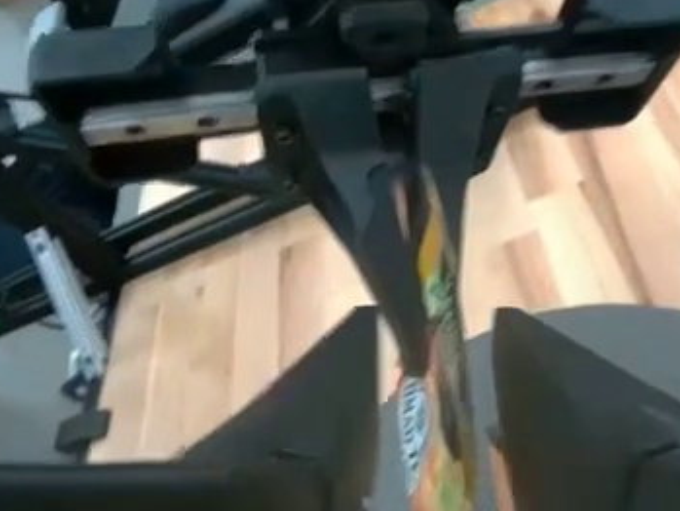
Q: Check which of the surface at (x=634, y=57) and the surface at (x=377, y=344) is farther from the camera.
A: The surface at (x=634, y=57)
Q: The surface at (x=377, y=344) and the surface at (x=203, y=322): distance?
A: Approx. 20.7in
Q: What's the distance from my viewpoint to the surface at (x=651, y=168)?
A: Approx. 17.8in
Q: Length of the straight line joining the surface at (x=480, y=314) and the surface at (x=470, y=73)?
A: Approx. 12.4in
